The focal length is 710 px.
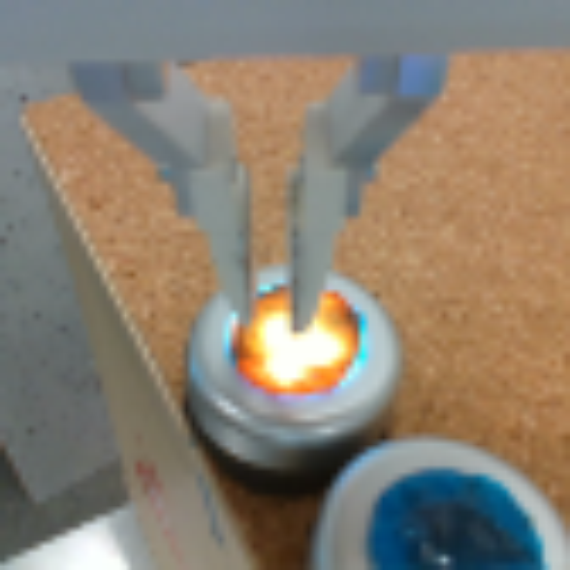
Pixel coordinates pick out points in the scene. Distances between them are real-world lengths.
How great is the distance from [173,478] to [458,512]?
0.184m

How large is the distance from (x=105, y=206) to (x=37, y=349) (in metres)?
1.083

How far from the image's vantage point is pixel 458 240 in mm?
307

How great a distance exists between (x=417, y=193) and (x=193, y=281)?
112mm

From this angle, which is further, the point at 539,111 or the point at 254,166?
the point at 539,111

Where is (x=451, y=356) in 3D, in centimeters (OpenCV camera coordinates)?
(5.9, 2.6, 26.7)

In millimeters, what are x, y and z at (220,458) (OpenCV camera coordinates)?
(-22, 54, 223)

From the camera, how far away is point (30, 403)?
1.393 metres

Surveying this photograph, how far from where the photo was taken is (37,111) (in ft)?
1.177

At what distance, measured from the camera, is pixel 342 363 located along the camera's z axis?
0.211 meters

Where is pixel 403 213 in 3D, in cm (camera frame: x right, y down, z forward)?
(4.9, -3.2, 31.7)

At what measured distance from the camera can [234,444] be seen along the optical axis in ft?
0.697

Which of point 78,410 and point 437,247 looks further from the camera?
point 78,410

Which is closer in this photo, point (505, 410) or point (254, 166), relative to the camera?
point (505, 410)

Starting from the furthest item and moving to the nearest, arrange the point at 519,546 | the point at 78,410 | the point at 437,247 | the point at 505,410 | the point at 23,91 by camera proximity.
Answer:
the point at 78,410 > the point at 23,91 > the point at 437,247 > the point at 505,410 > the point at 519,546

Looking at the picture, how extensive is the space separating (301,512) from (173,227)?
5.44 inches

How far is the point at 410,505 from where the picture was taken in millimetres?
180

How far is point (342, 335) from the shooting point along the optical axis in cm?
21.6

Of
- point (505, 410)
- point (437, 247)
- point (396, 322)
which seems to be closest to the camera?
point (505, 410)

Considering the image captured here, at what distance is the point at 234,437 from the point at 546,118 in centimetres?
25.2

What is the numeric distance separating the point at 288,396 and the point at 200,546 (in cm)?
14.8

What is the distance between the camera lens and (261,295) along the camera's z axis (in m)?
0.228

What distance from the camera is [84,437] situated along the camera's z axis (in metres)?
1.569
